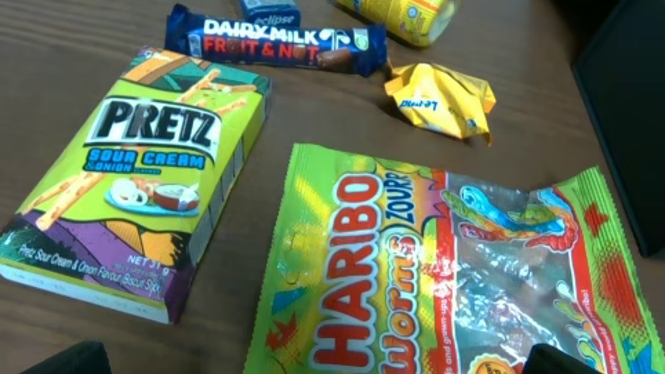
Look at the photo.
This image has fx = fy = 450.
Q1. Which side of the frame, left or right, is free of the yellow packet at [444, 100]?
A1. left

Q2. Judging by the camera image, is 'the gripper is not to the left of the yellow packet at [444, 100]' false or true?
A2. false

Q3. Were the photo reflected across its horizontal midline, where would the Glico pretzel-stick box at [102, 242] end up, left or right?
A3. left

